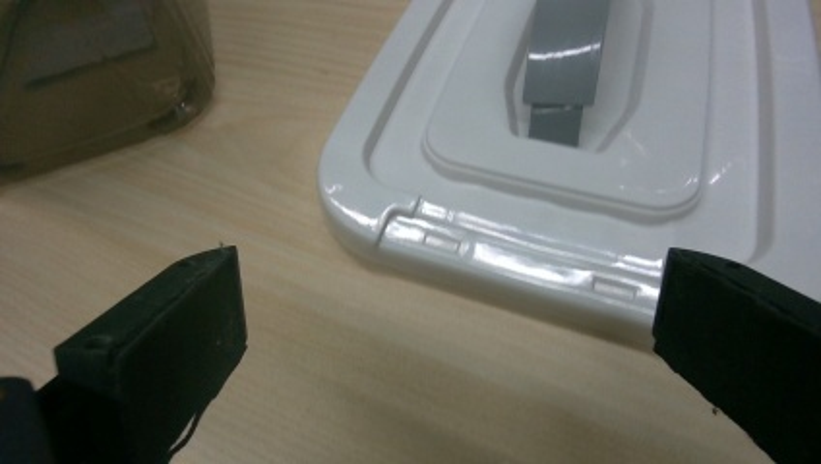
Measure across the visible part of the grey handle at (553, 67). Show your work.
Physical size: about 2.4 cm
Edges: (524, 63), (597, 75)
Apparent size = sqrt((597 - 524)^2 + (75 - 63)^2) = 74 px
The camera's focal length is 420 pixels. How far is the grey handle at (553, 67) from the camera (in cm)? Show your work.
Depth = focal length * physical size / apparent size = 420 * 2.4 / 74 = 13.6 cm
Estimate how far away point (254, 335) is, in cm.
13.9
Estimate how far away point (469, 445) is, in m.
0.116
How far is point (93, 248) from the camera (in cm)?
16.4
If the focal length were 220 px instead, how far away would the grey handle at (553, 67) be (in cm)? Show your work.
Depth = focal length * physical size / apparent size = 220 * 2.4 / 74 = 7.1 cm
